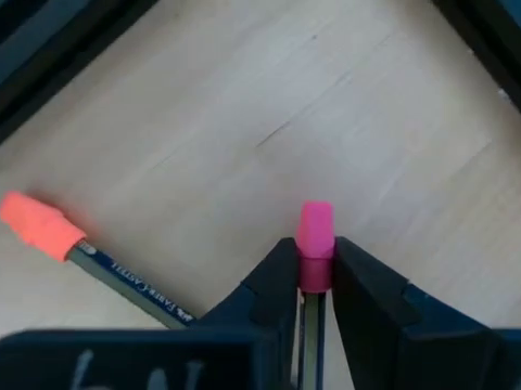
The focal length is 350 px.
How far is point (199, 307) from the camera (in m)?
0.112
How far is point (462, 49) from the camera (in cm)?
10.9
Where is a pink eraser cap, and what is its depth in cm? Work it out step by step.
Location: (38, 222)
Endpoints: (1, 203), (74, 244)
Span in the image = sqrt((74 - 1)**2 + (244 - 203)**2) = 84 px
Real span ~ 2.4 cm
Depth = focal length * real span / span in the image = 350 * 2.4 / 84 = 10.0 cm
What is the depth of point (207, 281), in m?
0.112
